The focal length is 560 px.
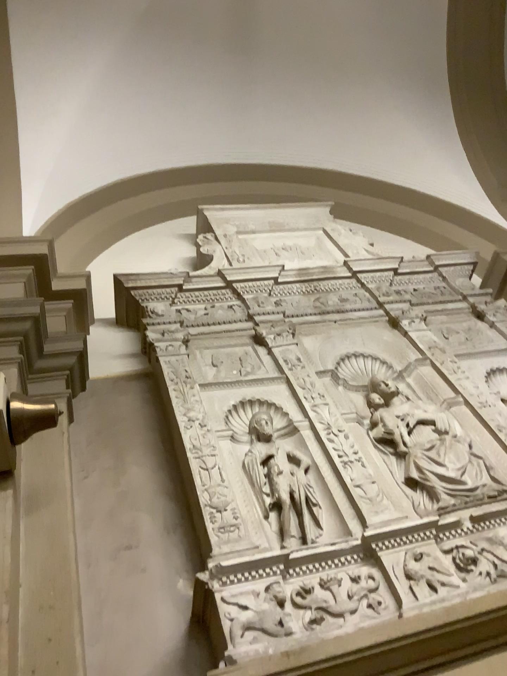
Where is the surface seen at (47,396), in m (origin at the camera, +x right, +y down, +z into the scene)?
(-0.88, 0.25, 2.40)

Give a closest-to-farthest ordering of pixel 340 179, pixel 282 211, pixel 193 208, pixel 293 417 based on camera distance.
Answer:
pixel 293 417
pixel 282 211
pixel 193 208
pixel 340 179

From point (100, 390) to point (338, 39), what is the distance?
3.35 m

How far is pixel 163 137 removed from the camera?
423cm

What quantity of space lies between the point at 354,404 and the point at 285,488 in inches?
25.5

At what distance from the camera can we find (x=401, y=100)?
4422 millimetres

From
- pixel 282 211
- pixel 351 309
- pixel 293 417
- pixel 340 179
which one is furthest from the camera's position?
pixel 340 179

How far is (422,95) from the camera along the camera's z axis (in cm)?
437

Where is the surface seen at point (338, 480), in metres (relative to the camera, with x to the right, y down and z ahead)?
(0.33, 0.56, 2.21)

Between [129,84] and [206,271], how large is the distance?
1622 mm

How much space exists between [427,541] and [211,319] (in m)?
1.57

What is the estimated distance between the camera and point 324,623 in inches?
66.5

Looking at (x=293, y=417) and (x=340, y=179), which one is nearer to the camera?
(x=293, y=417)

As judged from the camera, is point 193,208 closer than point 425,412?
No

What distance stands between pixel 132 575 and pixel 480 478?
4.59ft

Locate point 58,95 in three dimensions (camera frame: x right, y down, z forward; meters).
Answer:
(-1.27, -1.56, 3.65)

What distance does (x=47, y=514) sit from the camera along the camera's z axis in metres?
1.95

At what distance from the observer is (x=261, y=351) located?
285cm

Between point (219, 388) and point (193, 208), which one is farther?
point (193, 208)

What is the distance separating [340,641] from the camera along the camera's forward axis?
155cm

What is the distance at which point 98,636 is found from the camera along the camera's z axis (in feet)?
5.88

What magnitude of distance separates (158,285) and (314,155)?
214cm

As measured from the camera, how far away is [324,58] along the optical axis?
14.5 feet
